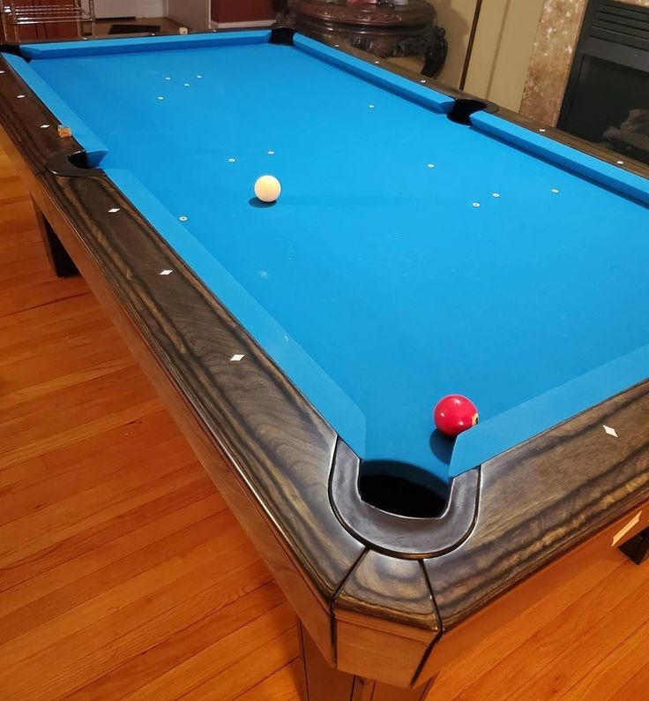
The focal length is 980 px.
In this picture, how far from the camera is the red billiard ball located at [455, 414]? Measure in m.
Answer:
The depth is 1.243m.
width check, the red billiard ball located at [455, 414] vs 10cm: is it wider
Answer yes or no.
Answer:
No
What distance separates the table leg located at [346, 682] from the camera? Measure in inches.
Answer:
52.6in or so.
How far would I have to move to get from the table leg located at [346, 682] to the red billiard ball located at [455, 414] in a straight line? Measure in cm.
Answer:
Just about 40.7cm.
